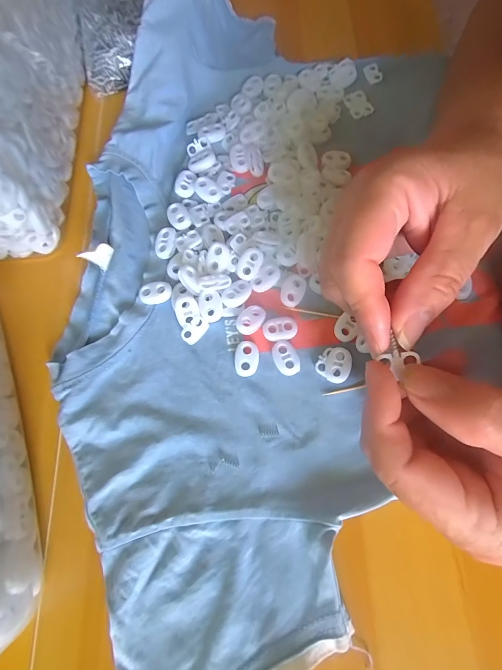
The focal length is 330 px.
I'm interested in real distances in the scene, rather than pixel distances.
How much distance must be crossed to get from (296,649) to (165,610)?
69 millimetres

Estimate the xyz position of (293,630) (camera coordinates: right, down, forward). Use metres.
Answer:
(0.021, 0.149, 0.165)

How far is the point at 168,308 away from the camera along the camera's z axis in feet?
0.725

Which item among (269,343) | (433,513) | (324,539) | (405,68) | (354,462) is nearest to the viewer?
(433,513)

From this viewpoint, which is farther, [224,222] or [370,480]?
[224,222]

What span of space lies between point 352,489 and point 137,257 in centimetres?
20.5

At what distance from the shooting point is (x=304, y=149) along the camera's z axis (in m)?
0.240

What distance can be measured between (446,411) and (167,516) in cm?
15.3

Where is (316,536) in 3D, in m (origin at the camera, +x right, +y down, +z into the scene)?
(0.034, 0.105, 0.170)

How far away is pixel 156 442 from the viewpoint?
195 mm

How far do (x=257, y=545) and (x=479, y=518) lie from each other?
0.371 ft

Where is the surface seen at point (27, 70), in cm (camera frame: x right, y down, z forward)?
(-14.3, -16.9, 20.8)

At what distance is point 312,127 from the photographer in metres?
0.244

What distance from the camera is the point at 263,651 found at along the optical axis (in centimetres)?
16.3

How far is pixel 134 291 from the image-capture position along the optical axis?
227mm

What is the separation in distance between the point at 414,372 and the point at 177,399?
137 mm

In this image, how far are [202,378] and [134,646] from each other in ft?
0.462

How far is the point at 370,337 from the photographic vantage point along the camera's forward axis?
14.0 centimetres

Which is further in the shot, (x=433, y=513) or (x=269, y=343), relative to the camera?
(x=269, y=343)

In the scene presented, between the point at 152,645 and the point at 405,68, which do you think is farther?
the point at 405,68

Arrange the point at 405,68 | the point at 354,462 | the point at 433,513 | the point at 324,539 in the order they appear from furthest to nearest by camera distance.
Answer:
the point at 405,68 > the point at 354,462 > the point at 324,539 > the point at 433,513

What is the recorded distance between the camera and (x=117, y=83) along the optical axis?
0.911 ft

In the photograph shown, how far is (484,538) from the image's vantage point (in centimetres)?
11.1
